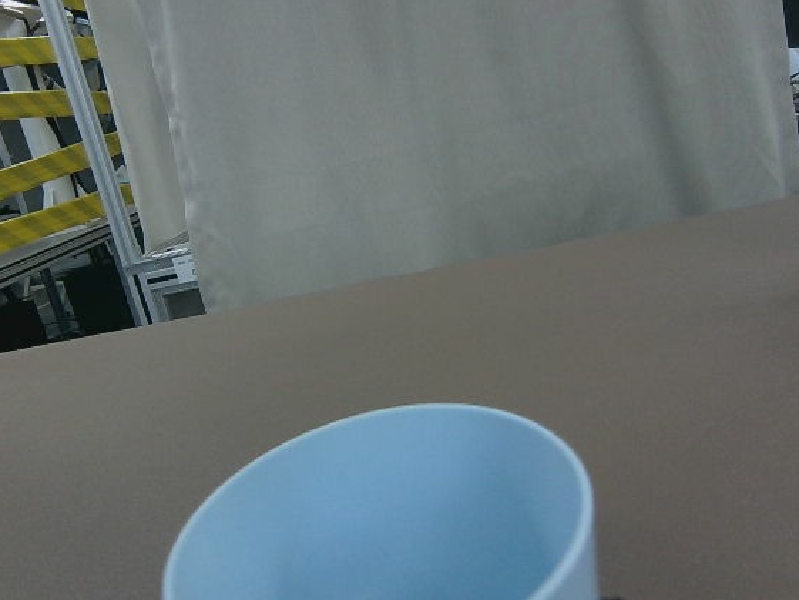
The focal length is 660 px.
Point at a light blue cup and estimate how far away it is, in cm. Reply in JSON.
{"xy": [413, 500], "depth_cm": 18.4}
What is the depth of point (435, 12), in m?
1.098
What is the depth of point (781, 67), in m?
1.039
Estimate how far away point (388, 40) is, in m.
1.112
